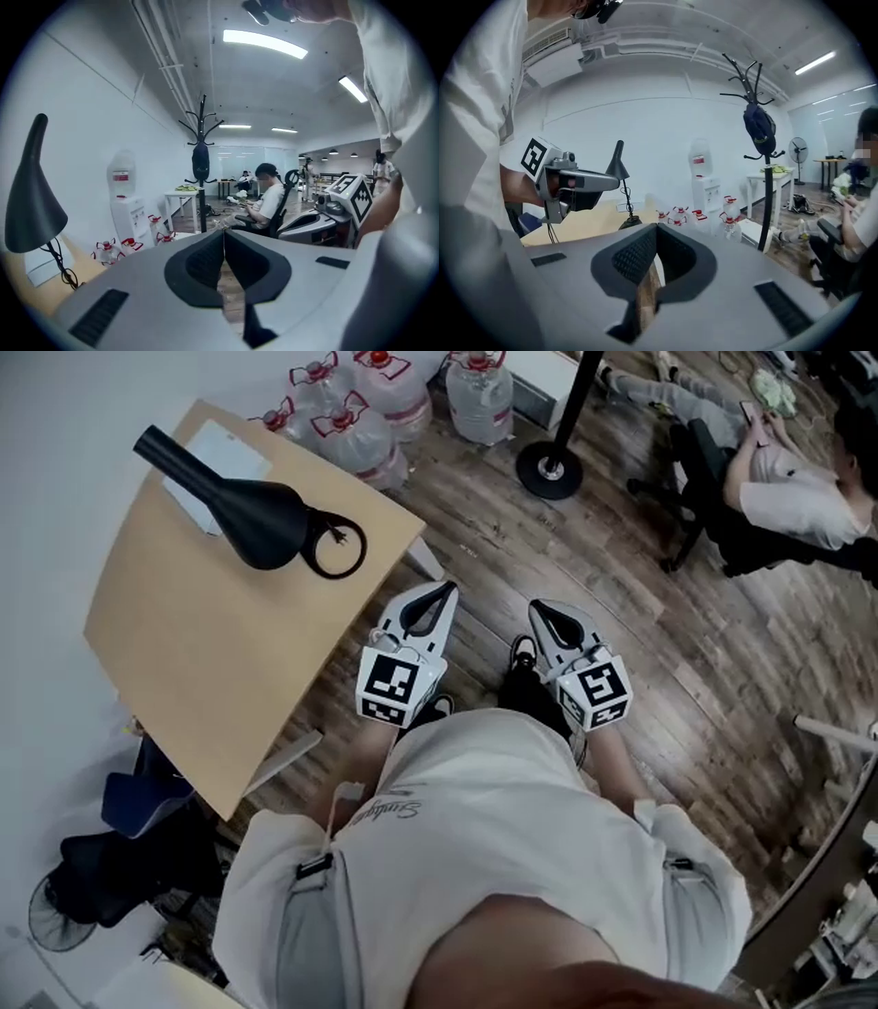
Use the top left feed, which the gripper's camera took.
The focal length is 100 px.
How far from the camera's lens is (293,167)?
14.413ft

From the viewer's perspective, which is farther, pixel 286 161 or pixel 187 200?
pixel 286 161

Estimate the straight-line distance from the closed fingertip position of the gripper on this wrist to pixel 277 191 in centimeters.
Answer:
101.4

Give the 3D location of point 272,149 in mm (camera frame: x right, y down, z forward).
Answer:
(2437, -1324, 4524)

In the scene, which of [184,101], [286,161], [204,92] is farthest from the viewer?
[286,161]

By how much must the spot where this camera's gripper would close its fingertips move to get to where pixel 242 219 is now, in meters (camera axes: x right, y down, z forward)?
(0.219, 0.402, 0.934)

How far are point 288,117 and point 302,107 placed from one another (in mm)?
1050

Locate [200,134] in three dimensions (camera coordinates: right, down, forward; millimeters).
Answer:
(-169, -351, 814)

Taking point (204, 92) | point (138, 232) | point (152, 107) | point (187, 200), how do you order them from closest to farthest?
point (138, 232), point (152, 107), point (204, 92), point (187, 200)

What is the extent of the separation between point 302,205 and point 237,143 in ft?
12.23

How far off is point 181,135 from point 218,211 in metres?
2.70

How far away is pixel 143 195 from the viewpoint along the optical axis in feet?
4.59

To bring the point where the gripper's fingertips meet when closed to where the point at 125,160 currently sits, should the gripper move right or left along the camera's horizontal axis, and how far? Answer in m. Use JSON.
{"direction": "left", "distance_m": 1.013}

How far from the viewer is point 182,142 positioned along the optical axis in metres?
3.24

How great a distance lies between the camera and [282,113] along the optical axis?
3.73 metres

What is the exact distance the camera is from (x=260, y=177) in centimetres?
115.1

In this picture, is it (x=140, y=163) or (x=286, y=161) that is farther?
(x=286, y=161)

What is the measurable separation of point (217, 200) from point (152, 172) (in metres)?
2.89

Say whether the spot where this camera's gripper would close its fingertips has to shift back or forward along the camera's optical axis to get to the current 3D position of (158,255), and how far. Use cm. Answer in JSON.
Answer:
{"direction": "back", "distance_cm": 5.1}

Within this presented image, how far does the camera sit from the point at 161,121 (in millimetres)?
1897

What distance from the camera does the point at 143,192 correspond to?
55.48 inches

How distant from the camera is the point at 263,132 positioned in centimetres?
457.7

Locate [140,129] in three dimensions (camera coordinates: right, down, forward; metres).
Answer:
(-1.251, -0.749, 1.300)

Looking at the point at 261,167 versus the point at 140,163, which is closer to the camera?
the point at 261,167

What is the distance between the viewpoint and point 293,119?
4068 millimetres

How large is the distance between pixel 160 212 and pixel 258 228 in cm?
180.4

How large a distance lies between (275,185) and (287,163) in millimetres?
4325
